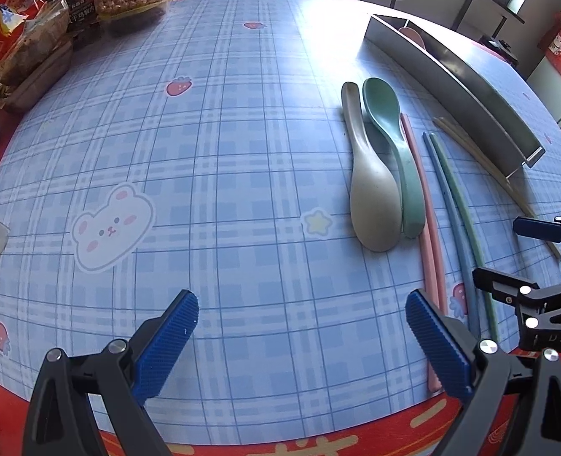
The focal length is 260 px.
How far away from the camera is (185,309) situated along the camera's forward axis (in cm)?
10.3

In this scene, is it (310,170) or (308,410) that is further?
(310,170)

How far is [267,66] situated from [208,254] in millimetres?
192

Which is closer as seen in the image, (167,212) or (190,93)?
(167,212)

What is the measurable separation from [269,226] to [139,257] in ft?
0.270

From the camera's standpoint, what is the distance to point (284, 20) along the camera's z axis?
28.0cm

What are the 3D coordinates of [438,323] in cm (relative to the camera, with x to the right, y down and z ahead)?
(5.7, 3.6, 7.7)

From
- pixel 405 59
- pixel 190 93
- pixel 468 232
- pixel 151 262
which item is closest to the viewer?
pixel 151 262

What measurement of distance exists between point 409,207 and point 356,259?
0.163 ft

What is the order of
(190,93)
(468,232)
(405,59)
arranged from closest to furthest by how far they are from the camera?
(468,232), (190,93), (405,59)

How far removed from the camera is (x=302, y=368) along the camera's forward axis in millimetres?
124

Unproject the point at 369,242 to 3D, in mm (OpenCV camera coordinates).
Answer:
(54, 9, 151)

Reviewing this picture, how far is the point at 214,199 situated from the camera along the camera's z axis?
0.522 feet

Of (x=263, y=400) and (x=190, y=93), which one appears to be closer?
(x=263, y=400)

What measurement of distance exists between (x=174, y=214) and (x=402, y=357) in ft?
0.535

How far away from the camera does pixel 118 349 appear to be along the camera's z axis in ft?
0.216

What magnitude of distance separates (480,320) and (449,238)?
68 mm

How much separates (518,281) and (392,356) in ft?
0.314

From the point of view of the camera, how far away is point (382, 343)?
0.431 ft

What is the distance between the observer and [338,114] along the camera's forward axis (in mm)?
202

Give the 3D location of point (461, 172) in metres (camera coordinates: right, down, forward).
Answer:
(0.164, -0.051, 0.192)

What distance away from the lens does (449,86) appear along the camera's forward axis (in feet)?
0.683

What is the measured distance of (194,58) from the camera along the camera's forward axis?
223 millimetres
